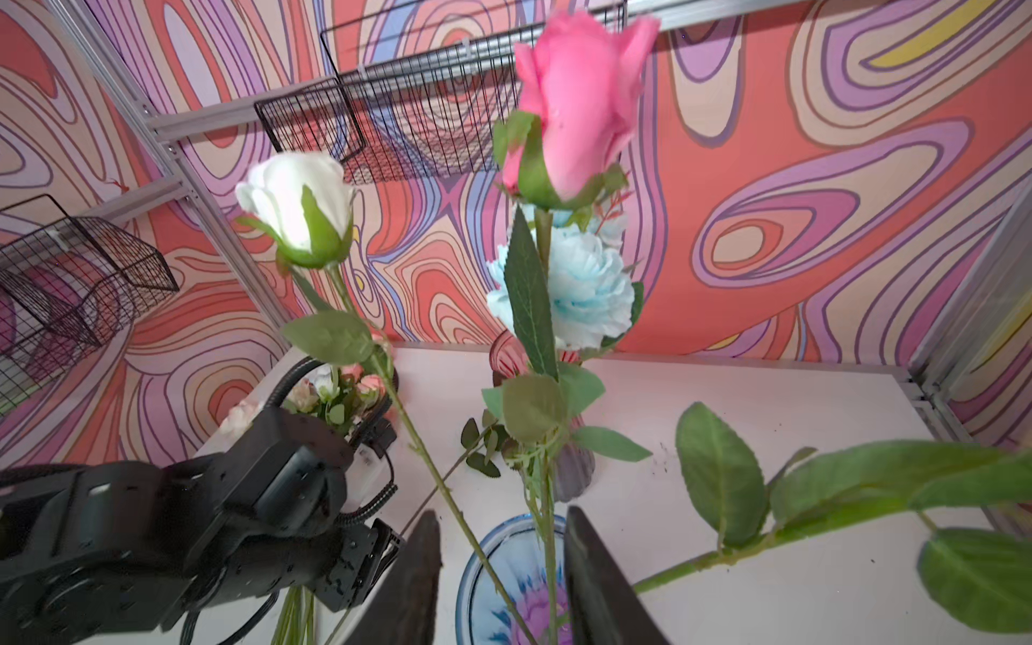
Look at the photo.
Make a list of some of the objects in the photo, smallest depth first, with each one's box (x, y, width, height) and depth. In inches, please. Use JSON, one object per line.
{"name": "pink rose", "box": [502, 12, 158, 189], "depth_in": 4.6}
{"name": "light blue flower", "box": [487, 226, 147, 124], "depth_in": 6.5}
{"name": "black wire basket", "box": [255, 0, 371, 184], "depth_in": 20.5}
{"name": "pink rose", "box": [357, 374, 28, 25], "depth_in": 24.1}

